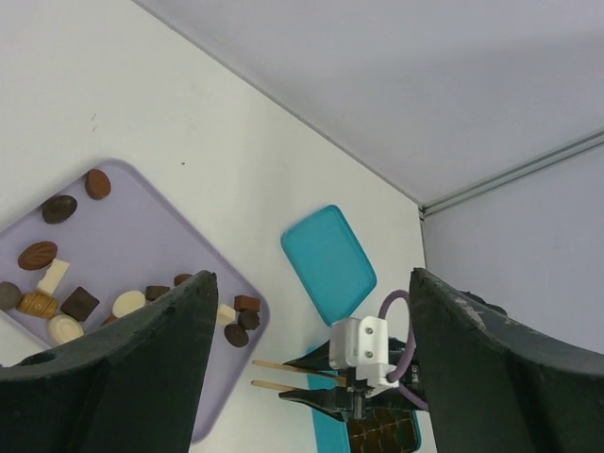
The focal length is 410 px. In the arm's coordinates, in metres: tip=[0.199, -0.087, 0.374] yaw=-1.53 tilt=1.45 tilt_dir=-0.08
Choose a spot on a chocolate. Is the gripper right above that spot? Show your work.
Chocolate: pixel (59, 207)
Spot straight below the gripper: (40, 387)
Offset right in the picture ~ -0.036 m (as if seen from straight overhead; perspective puts the point's pixel right of the landing spot)
Offset up in the picture ~ 0.172 m
Picture right, in the arm's axes = (cos(yaw), sin(yaw)) = (cos(-1.53), sin(-1.53)) = (0.041, -0.999)
Picture up, in the arm's axes = (-sin(yaw), cos(yaw)) = (0.999, 0.041)
Move = offset right * picture right + offset up * picture up = -0.036 * (0.041, -0.999) + 0.172 * (0.999, 0.041) = (0.170, 0.043) m
New position = tip + move = (0.199, -0.087) + (0.170, 0.043) = (0.369, -0.044) m
Distance to move = sqrt(0.170**2 + 0.043**2) = 0.175 m
Lined up (within 0.02 m)? 0.175 >= 0.02, so no
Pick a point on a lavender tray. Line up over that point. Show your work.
Lavender tray: pixel (129, 243)
Spot straight below the gripper: (40, 387)
Offset right in the picture ~ 0.047 m
Offset up in the picture ~ 0.166 m
Picture right, in the arm's axes = (cos(yaw), sin(yaw)) = (cos(-1.53), sin(-1.53)) = (0.041, -0.999)
Picture up, in the arm's axes = (-sin(yaw), cos(yaw)) = (0.999, 0.041)
Move = offset right * picture right + offset up * picture up = 0.047 * (0.041, -0.999) + 0.166 * (0.999, 0.041) = (0.168, -0.040) m
New position = tip + move = (0.199, -0.087) + (0.168, -0.040) = (0.367, -0.127) m
Distance to move = sqrt(0.168**2 + (-0.040)**2) = 0.173 m
Lined up to begin with (within 0.02 m)? 0.173 >= 0.02, so no
